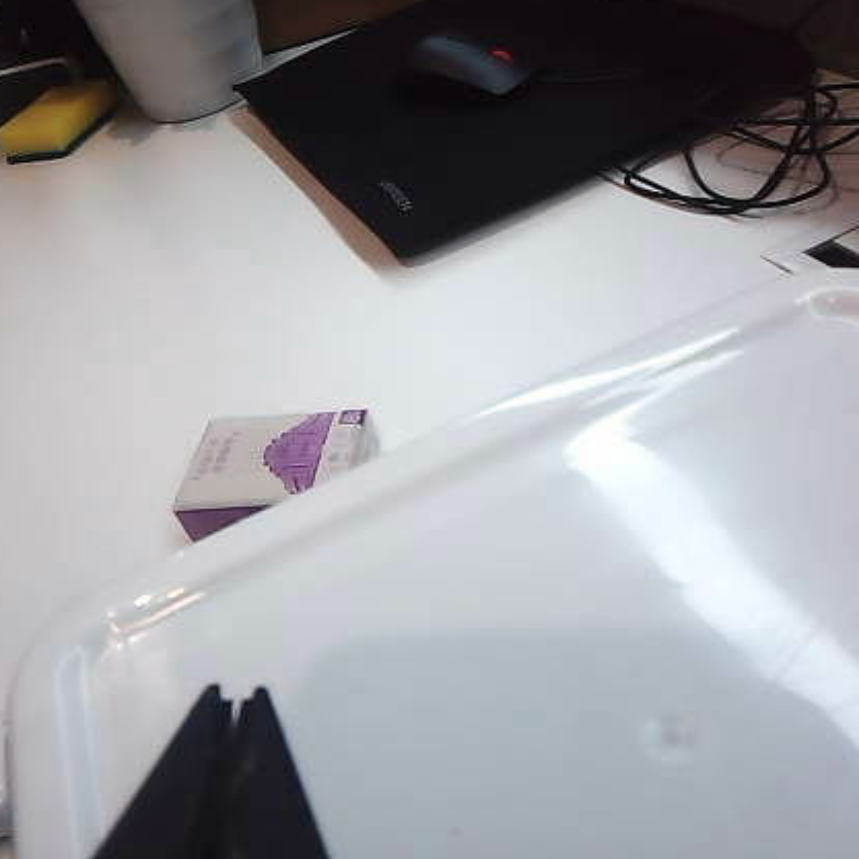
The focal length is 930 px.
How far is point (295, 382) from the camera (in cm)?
46.9
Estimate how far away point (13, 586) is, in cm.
40.7
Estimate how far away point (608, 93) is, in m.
0.573
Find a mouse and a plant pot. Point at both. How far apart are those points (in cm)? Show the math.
Mouse: pixel (476, 64), depth ≈ 61.0 cm
Plant pot: pixel (172, 19), depth ≈ 76.1 cm
Difference across the image ≈ 23.8 cm
Depth difference = 76.1 - 61.0 = 15.1 cm
Total distance = √(difference across the image² + depth difference²) = √(23.8² + 15.1²) = 28.2 cm
